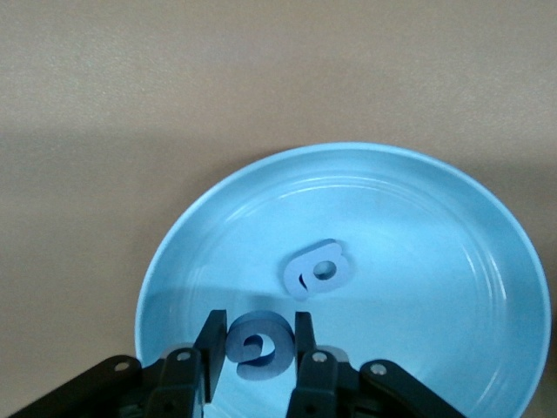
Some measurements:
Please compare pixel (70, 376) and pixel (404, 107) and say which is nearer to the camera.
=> Pixel (404, 107).
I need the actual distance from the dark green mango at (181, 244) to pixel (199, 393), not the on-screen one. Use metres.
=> I can't find the dark green mango in this picture.
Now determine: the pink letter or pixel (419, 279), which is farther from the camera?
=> I'd need a view that shows the pink letter, and this one doesn't.
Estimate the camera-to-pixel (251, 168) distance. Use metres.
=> About 0.138m.
